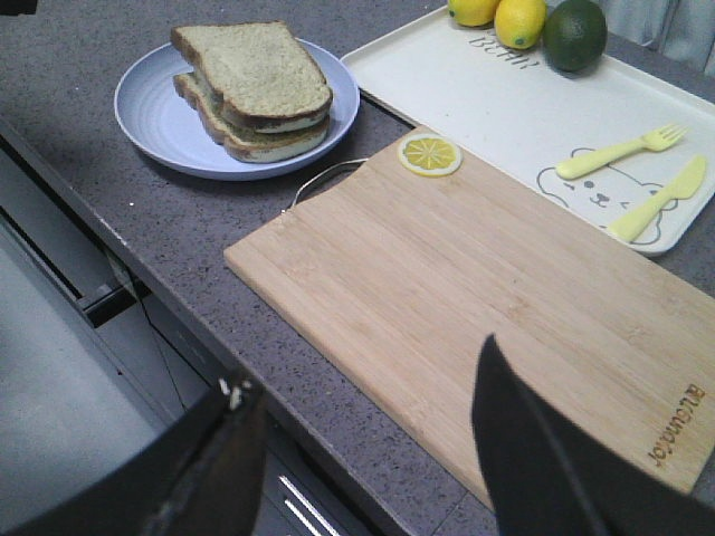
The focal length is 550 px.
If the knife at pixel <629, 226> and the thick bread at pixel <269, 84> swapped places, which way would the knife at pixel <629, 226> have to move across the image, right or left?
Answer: Left.
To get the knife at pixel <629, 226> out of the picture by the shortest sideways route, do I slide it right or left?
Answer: Right.
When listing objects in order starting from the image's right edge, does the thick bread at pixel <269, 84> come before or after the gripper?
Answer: After.
